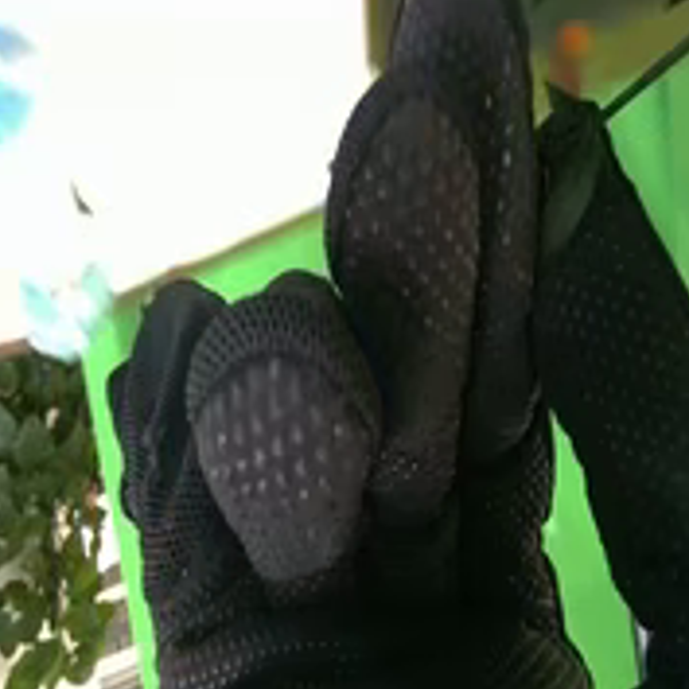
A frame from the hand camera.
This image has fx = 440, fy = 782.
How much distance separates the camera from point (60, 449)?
2.55 meters
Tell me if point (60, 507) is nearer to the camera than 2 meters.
no
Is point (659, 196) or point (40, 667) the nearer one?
point (659, 196)
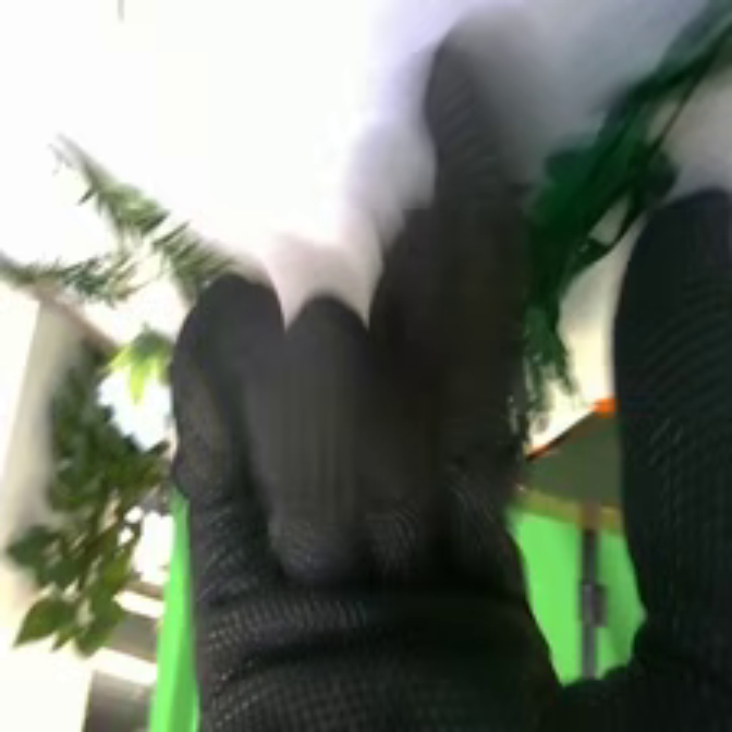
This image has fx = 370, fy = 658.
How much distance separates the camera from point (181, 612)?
1.32 meters
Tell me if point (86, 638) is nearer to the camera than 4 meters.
yes
